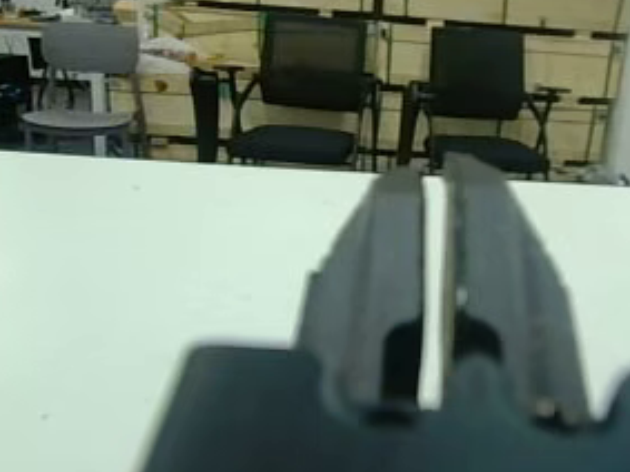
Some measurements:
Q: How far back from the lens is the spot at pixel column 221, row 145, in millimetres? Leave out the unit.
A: 2904
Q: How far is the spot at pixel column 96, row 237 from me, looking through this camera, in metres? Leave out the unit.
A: 0.528
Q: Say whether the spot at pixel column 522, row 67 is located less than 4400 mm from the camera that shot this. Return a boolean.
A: true
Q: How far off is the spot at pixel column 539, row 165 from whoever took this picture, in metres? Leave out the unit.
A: 2.656
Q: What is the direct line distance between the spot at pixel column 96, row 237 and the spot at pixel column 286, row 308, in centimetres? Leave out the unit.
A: 19.6
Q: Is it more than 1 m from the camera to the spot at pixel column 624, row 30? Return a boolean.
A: true
